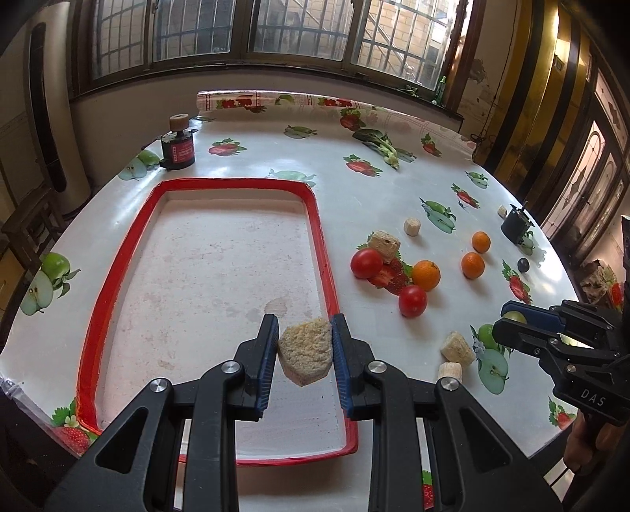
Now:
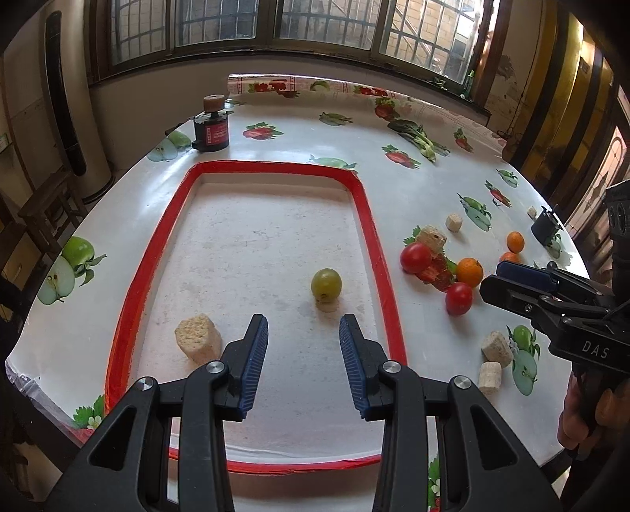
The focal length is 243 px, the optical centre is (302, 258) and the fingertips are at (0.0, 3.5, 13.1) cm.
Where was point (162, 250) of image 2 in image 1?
[127, 264]
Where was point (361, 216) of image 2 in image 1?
[312, 226]
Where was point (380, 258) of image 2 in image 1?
[326, 266]
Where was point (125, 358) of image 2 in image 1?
[95, 362]
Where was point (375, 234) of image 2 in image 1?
[323, 243]
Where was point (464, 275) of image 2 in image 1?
[420, 277]
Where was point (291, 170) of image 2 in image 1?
[249, 185]
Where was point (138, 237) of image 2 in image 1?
[106, 253]
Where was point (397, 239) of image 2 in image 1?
[350, 246]
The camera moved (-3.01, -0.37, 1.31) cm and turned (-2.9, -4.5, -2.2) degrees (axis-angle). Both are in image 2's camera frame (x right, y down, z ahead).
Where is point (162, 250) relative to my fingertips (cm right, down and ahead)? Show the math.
Match in image 1: (127, 264)
Lens distortion: too large to triangulate
Depth by eye: about 20.1 cm
Right of the camera: about -13.2 cm
Down from the camera: about -0.7 cm
Offset = (right, down, depth) - fingertips = (-13.2, -0.7, 20.1) - (0.0, 3.5, 13.1) = (-13.2, -4.2, 7.0) cm
Between the fingers? no
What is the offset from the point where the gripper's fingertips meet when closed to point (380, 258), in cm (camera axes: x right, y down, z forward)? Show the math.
Match in image 1: (326, 266)
Lens distortion: too large to triangulate
Depth by eye: about 20.8 cm
Right of the camera: about 6.9 cm
Down from the camera: about 0.0 cm
Offset = (right, down, depth) - fingertips = (6.9, 0.0, 20.8) - (0.0, 3.5, 13.1) = (6.9, -3.5, 7.7) cm
Between the fingers? no
